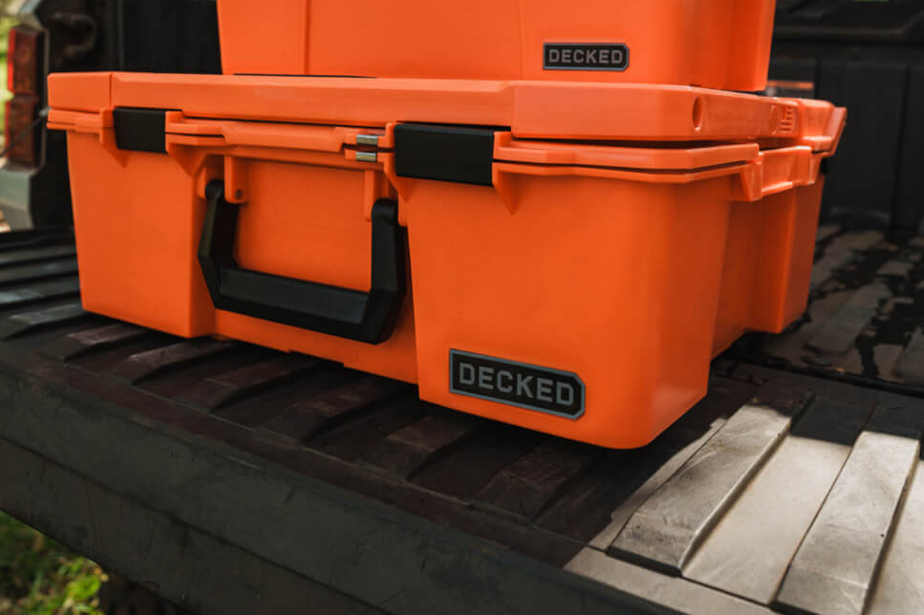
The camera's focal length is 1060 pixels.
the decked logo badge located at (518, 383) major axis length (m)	0.087
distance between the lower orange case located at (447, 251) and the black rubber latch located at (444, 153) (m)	0.069
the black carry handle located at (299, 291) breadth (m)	0.149
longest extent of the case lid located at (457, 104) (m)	0.525
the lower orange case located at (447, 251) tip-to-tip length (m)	0.501
